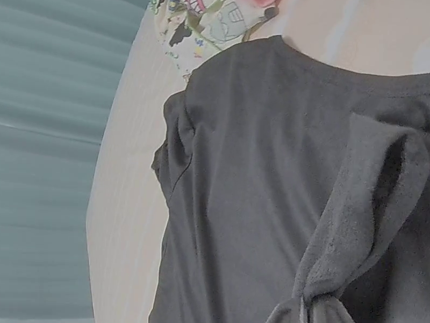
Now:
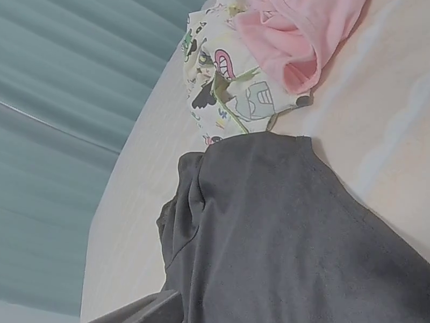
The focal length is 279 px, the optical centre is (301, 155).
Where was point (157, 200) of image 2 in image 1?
[148, 154]
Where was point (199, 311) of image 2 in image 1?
[205, 226]
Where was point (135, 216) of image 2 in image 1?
[128, 184]
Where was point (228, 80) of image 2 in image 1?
[199, 14]
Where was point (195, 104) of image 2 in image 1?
[172, 43]
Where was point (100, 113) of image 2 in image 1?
[75, 108]
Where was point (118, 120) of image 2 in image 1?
[96, 112]
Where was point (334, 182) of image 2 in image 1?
[306, 60]
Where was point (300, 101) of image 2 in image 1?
[268, 13]
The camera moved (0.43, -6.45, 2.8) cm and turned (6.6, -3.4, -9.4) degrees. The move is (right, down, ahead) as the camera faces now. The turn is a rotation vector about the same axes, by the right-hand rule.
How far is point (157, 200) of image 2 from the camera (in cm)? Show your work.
In image 1: (148, 154)
Lens distortion: too large to triangulate
Estimated depth: about 46.5 cm
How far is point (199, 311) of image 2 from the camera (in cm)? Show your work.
In image 1: (205, 226)
Lens distortion: too large to triangulate
Estimated depth: about 23.6 cm
